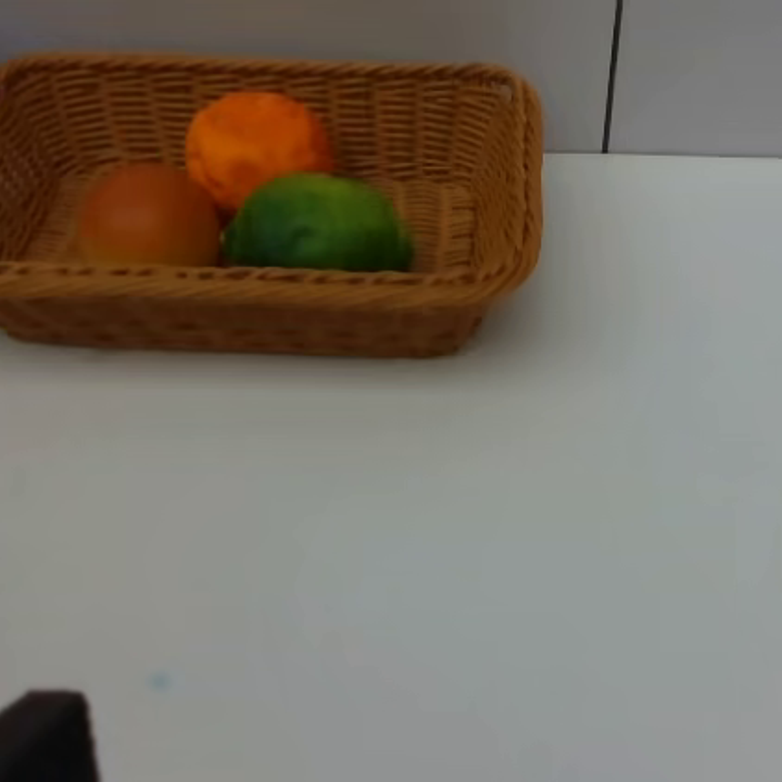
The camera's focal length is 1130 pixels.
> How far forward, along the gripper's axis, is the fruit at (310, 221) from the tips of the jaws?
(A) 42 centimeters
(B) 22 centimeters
(A)
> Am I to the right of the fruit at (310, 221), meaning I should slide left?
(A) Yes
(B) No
(A)
